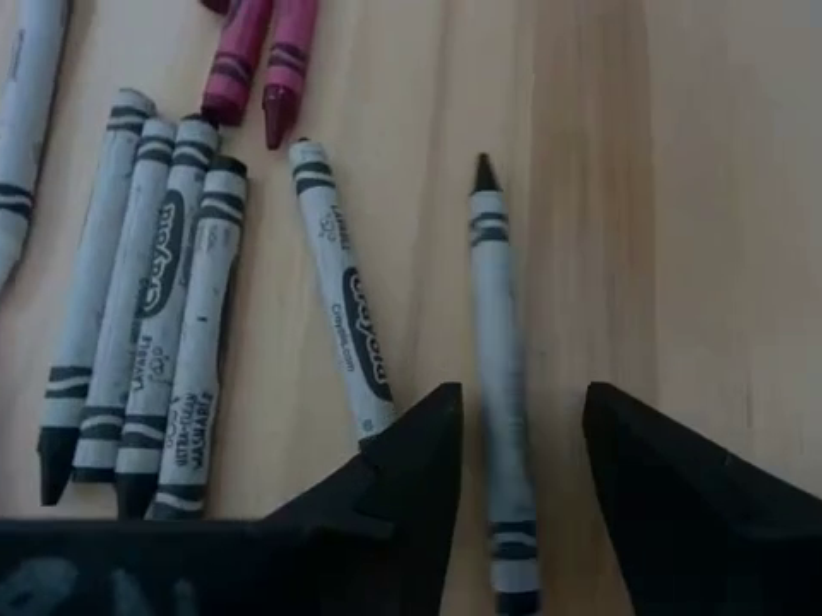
1. Where is the grey crayon at (194, 401) relative to my fingertips, in my own frame?
Approximately 6.7 cm to the left, 0.2 cm up and 0.1 cm back.
2. which direction should the robot hand go, and how much, to face the pink crayon at (220, 77) straight on
Slide 7.1 cm to the left and 6.3 cm up.
3. Forward gap along the tool axis between gripper tips and the pink crayon at (220, 77)?
About 4.0 cm.
